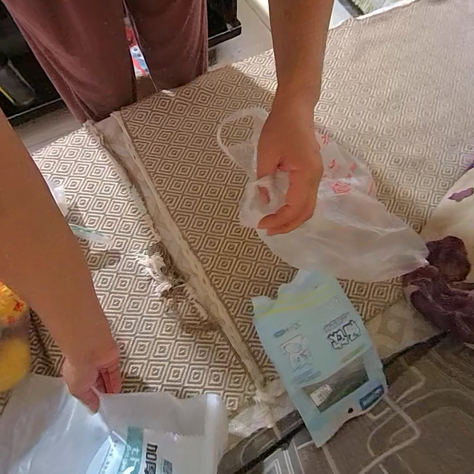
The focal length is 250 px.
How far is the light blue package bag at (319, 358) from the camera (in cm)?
40.1
